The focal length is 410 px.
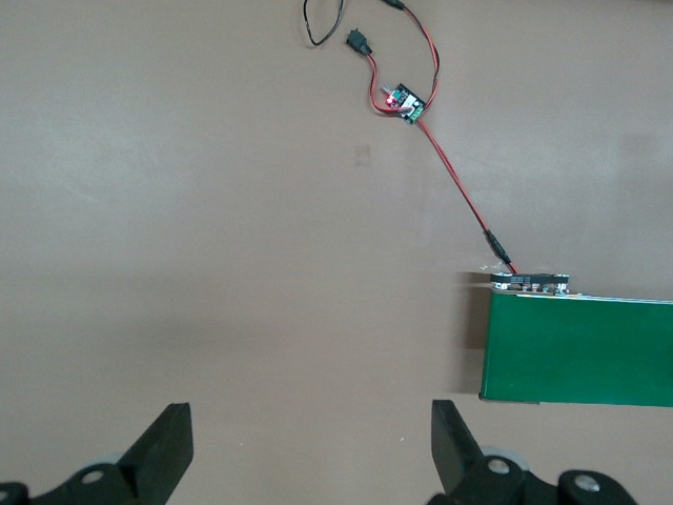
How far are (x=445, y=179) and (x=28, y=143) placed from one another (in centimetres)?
59.3

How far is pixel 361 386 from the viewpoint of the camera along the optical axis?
62.3 centimetres

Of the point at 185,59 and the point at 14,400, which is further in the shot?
the point at 14,400

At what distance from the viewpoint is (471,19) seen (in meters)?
0.569

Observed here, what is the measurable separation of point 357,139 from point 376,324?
0.896ft

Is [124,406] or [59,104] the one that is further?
[124,406]

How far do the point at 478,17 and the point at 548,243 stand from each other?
34.0 centimetres

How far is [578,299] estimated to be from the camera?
547mm

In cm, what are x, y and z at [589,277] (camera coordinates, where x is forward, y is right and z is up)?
(61.5, 37.9, -3.0)

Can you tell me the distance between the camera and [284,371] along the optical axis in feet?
2.022

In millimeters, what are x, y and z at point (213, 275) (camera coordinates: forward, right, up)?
(597, -185, -26)

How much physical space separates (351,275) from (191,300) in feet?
0.783

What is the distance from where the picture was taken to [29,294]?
59.0 cm

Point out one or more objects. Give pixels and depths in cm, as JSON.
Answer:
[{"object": "small circuit board", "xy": [405, 102], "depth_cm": 57.1}]

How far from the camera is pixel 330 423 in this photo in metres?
0.628

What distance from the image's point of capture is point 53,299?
59.2 centimetres

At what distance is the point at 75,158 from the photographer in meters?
0.572
